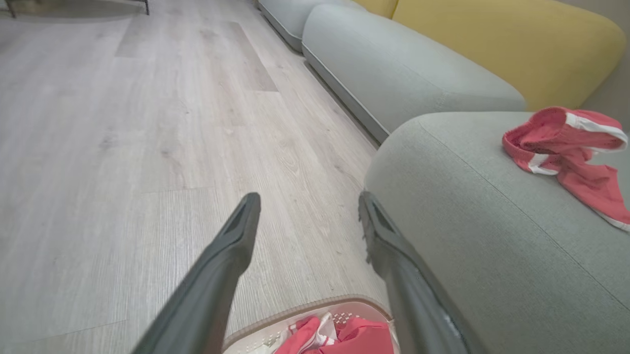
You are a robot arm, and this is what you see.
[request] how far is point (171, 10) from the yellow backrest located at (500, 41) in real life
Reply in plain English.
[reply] ~2245 millimetres
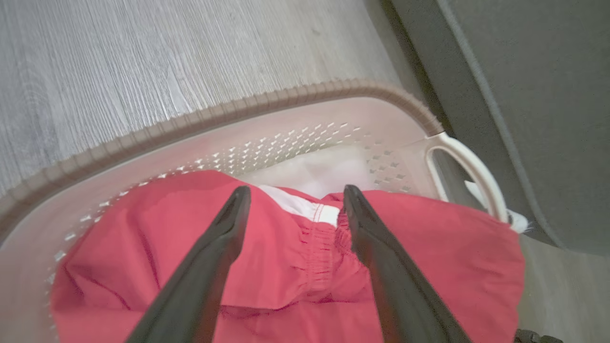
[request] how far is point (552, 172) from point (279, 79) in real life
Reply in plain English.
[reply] ~330 millimetres
